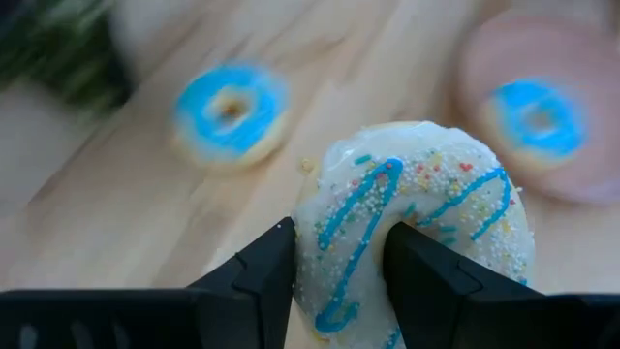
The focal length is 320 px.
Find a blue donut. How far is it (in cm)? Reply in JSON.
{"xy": [541, 125], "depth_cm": 24.1}
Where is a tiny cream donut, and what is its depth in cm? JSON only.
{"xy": [412, 173], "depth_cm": 8.6}
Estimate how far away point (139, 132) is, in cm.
23.8
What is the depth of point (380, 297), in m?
0.09
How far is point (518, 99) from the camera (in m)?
0.24
